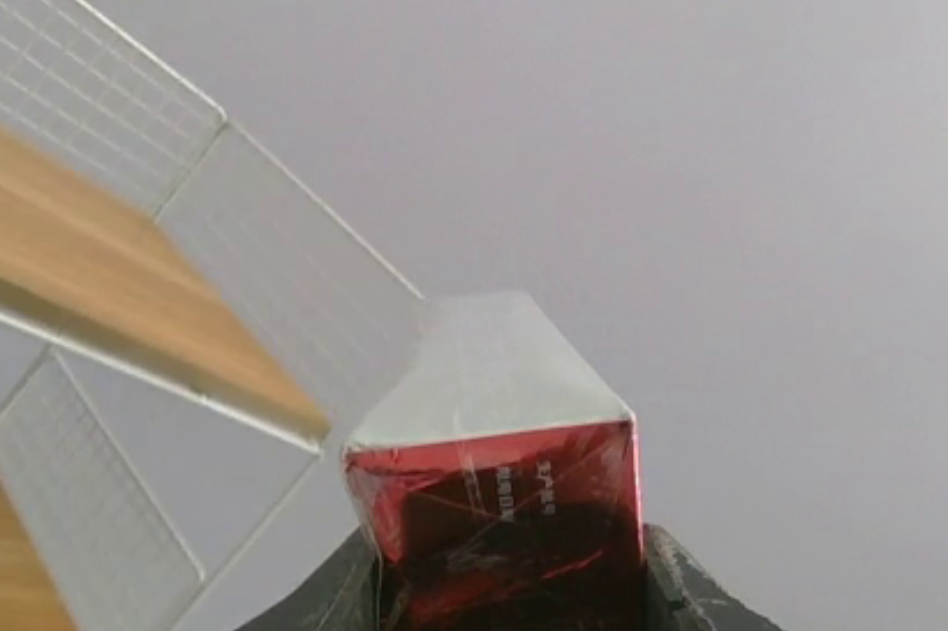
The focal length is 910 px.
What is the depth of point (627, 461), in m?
0.125
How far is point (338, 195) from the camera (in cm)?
59.9
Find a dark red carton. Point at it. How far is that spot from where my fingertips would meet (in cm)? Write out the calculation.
Where the fingertips would meet: at (514, 544), depth ≈ 14.9 cm
Dark red carton: at (489, 470), depth ≈ 12.2 cm
Forward = object depth - fingertip depth = 12.2 - 14.9 = -2.7 cm
Right of the fingertips ≈ -0.3 cm
Down from the fingertips ≈ -1.3 cm
Distance = √(forward² + right² + down²) = √((-2.7)² + (-0.3)² + (-1.3)²) = 3.0 cm
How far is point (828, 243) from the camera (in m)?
0.631
